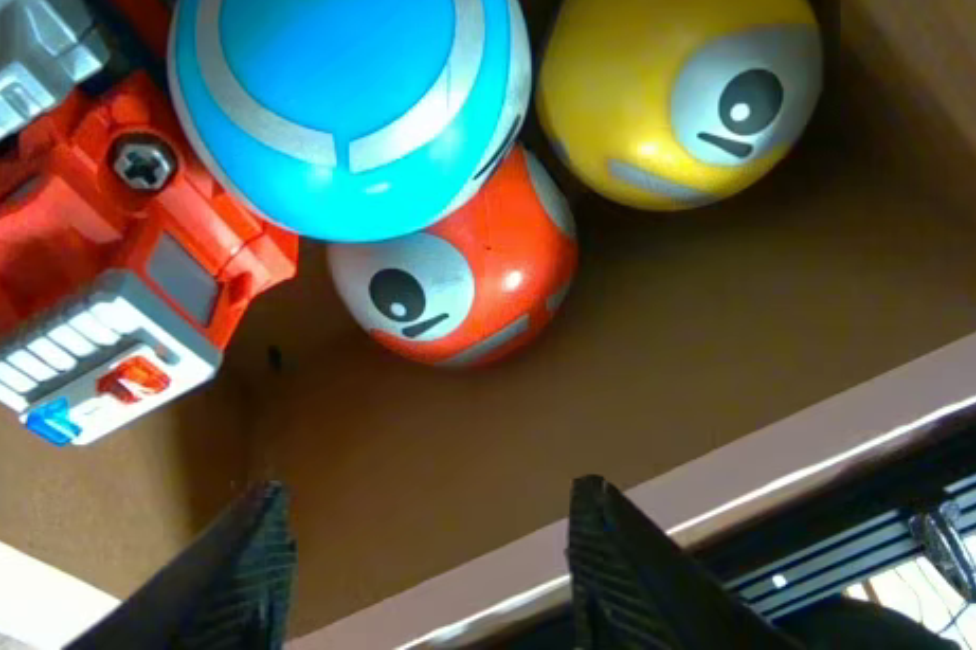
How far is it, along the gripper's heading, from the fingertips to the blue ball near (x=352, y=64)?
Looks like 2.6 cm.
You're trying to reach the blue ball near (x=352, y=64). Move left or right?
Left, no doubt.
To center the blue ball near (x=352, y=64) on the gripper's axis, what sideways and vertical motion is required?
Move the gripper 1.1 cm left and 5.6 cm up.
